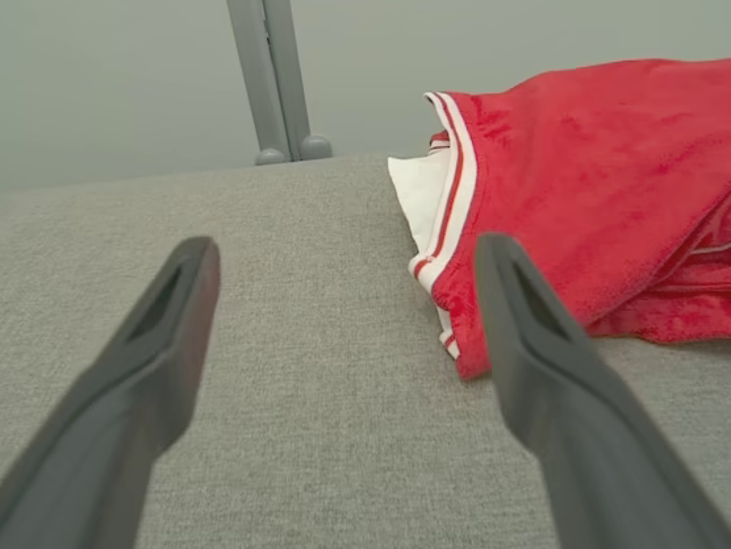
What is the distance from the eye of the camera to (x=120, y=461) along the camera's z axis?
2.71 inches

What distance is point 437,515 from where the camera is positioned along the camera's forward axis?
0.754ft

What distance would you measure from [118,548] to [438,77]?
28.94 inches

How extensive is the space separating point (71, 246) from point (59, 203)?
0.082 meters

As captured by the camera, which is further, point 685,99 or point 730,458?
point 685,99

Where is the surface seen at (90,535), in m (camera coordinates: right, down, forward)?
(-0.026, 0.025, 0.063)

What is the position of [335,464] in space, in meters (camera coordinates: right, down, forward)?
(-0.011, 0.069, 0.248)

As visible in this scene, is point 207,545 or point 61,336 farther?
point 61,336

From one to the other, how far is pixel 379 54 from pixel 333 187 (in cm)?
37.0

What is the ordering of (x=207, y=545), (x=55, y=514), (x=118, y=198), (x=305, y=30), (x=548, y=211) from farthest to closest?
(x=305, y=30), (x=118, y=198), (x=548, y=211), (x=207, y=545), (x=55, y=514)

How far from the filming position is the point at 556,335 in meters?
0.088

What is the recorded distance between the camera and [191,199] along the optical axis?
0.431 meters

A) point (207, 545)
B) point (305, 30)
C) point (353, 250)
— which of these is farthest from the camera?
point (305, 30)

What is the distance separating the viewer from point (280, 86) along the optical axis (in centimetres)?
74.9

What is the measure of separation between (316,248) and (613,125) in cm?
16.2

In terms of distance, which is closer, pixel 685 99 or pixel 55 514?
pixel 55 514

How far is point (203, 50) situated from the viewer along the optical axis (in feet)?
2.338

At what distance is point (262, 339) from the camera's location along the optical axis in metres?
0.301

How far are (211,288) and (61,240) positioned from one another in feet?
1.146

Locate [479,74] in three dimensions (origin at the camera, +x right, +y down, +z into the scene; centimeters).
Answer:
(13.4, -23.4, 75.0)

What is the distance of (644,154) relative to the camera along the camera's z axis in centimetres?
28.9

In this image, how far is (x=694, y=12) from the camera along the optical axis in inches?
28.38

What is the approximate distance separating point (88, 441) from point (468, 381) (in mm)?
216
